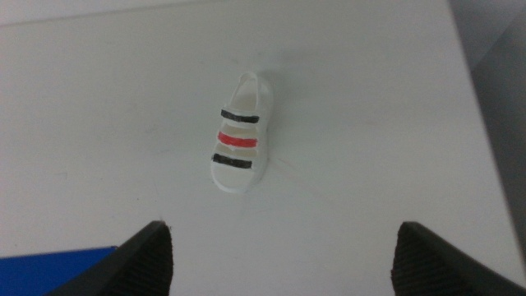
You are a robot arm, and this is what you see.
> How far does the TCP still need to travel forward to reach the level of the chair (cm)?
can't see any chair
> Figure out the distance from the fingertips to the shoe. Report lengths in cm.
24.8
